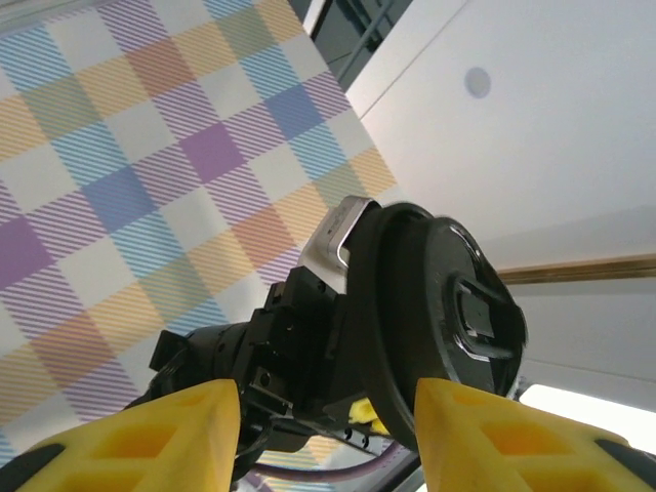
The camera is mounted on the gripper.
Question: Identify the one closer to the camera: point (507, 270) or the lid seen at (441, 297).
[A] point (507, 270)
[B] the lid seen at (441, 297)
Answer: B

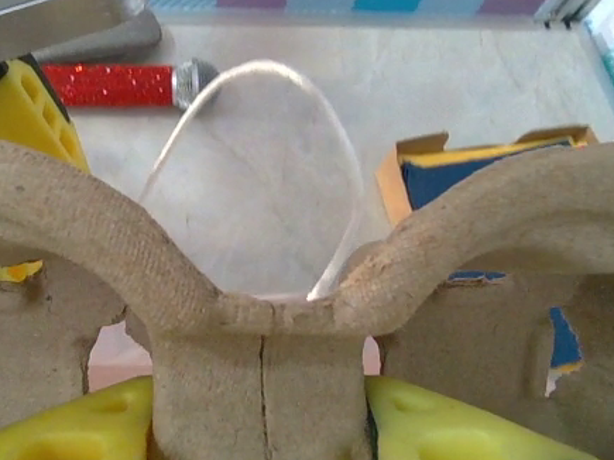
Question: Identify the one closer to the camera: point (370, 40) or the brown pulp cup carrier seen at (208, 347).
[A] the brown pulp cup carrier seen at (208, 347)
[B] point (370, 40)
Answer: A

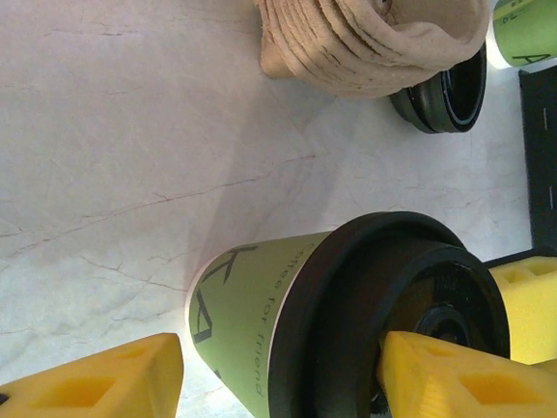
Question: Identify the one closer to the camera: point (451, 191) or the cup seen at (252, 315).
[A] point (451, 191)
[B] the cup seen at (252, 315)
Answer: B

